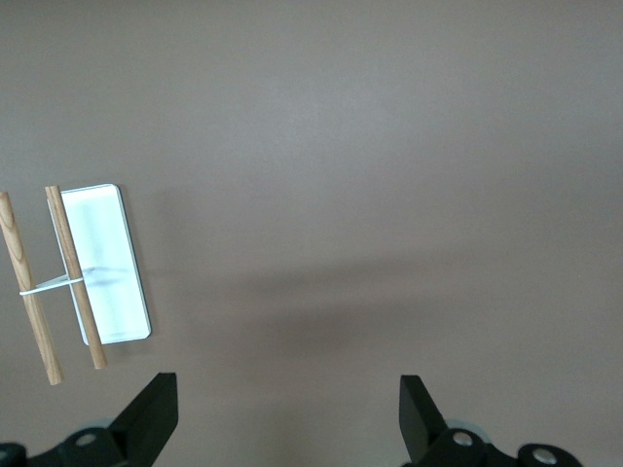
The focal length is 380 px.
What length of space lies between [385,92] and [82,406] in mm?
686

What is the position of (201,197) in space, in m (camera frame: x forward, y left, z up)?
(0.554, 0.165, 0.058)

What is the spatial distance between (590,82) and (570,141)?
81 millimetres

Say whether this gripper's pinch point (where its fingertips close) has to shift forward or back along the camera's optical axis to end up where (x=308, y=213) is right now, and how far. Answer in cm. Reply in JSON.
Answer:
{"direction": "forward", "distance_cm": 38.9}

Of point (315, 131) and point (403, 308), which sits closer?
point (315, 131)

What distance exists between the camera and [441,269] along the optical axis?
561mm

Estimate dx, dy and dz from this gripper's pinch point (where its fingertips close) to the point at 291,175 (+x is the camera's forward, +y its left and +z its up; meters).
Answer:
(0.381, 0.023, 0.152)

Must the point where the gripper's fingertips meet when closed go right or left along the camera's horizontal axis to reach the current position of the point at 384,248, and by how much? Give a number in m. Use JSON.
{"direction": "right", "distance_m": 0.113}

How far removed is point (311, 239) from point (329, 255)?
0.118 ft

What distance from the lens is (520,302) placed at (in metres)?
0.566

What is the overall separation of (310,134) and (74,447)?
1.585 ft

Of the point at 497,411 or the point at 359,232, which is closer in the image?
the point at 359,232

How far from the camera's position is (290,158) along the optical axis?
54.1 cm

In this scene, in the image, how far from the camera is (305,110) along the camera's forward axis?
0.530 meters

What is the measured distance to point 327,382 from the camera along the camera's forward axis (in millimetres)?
595

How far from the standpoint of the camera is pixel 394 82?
20.48 inches

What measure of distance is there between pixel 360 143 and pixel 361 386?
37.5cm

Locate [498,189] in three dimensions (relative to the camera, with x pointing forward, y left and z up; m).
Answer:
(0.540, -0.265, 0.070)

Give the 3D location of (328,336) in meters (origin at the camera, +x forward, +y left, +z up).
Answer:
(0.583, -0.022, -0.152)

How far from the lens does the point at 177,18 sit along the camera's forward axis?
20.27 inches

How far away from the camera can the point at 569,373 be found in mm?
581

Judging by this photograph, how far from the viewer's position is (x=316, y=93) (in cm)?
52.6

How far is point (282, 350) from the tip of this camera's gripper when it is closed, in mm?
442

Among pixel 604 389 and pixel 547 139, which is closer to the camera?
pixel 547 139

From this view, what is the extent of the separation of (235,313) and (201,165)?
0.228 meters
